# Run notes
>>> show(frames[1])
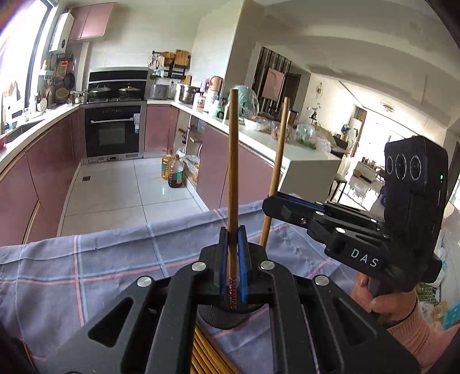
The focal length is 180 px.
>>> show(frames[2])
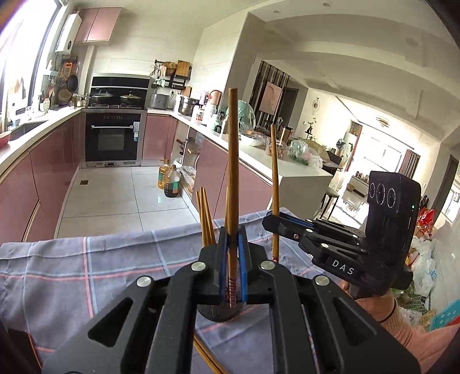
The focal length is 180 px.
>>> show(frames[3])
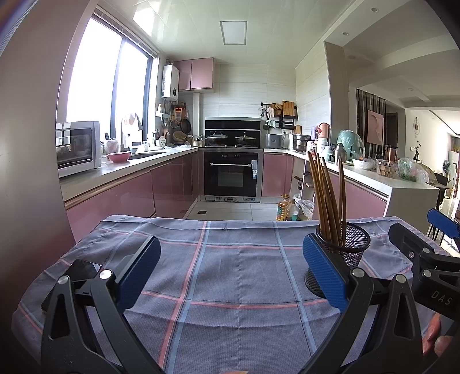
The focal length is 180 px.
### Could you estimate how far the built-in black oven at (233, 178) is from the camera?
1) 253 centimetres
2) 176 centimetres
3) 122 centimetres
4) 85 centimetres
1) 253 centimetres

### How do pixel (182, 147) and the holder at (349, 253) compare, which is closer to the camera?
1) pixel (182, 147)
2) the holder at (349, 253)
2) the holder at (349, 253)

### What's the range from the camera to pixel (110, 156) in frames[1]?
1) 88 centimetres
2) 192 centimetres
2) 192 centimetres

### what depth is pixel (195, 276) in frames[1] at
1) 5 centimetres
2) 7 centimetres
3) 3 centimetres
2) 7 centimetres

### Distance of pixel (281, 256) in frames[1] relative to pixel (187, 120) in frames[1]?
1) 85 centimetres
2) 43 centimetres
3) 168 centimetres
3) 168 centimetres

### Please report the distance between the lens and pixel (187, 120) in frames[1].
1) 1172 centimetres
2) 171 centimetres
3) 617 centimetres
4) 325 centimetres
2) 171 centimetres

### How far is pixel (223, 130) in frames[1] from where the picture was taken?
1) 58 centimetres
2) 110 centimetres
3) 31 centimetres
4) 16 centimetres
2) 110 centimetres

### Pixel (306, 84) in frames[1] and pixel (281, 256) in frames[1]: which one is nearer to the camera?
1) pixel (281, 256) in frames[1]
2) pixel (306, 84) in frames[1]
1) pixel (281, 256) in frames[1]

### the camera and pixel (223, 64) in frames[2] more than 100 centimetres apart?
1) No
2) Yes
2) Yes

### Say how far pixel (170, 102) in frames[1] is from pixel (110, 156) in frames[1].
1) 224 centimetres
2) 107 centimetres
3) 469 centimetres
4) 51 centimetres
2) 107 centimetres

